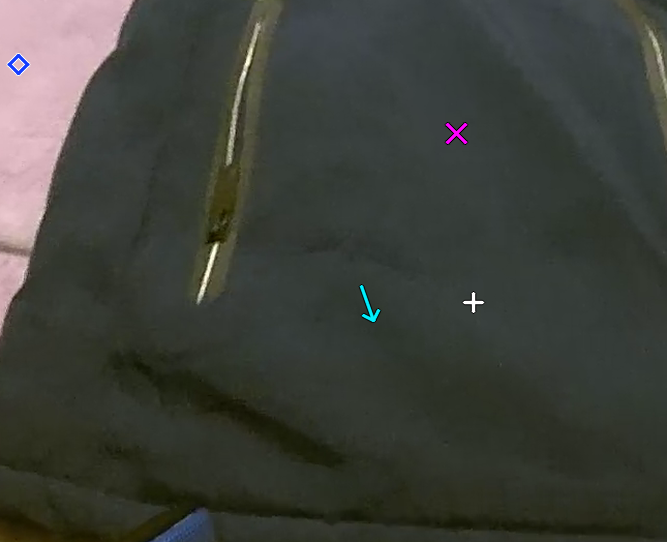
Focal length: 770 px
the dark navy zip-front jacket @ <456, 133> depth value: 29.4 cm
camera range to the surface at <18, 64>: 37.3 cm
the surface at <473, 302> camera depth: 25.8 cm
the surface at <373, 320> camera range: 25.5 cm
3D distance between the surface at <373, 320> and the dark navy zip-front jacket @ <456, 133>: 8.6 cm
